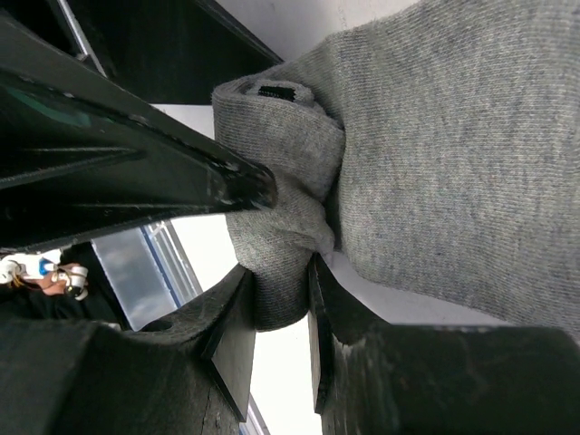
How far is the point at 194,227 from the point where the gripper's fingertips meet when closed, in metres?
0.14

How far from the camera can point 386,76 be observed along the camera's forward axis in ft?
0.33

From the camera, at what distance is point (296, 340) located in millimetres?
208

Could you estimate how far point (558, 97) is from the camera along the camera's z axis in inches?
2.90

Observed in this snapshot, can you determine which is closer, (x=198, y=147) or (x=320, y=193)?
(x=198, y=147)

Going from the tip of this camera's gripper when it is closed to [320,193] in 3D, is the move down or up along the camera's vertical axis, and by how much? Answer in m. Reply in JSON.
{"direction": "up", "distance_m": 0.027}

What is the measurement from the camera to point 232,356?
0.268ft

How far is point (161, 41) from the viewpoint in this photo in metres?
0.12

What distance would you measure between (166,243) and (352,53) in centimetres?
27.9

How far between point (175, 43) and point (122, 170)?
0.06 meters

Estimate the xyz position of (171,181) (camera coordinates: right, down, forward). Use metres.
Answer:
(-0.033, -0.009, 0.092)

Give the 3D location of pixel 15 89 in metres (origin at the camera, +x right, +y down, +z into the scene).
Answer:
(-0.055, -0.025, 0.069)

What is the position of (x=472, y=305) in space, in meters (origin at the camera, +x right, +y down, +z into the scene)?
(0.053, 0.027, 0.107)

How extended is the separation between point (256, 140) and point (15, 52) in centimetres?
6.2

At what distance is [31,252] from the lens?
3.86 inches

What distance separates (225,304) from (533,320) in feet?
0.27

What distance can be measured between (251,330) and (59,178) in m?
0.07

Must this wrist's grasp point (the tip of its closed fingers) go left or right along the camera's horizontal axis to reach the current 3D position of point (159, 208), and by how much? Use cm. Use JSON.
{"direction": "left", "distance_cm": 3.4}

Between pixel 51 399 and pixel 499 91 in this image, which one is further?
pixel 499 91

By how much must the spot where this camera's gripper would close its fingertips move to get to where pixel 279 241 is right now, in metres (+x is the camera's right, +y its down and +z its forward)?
(-0.001, -0.009, -0.025)

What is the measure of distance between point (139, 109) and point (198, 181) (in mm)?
22

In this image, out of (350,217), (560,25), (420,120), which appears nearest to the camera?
(560,25)

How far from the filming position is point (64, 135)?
0.08 metres

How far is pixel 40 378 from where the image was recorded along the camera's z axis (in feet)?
0.10

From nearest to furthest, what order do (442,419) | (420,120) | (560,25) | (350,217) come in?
(442,419)
(560,25)
(420,120)
(350,217)

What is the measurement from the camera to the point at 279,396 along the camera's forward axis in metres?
0.26

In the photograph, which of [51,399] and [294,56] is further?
[294,56]
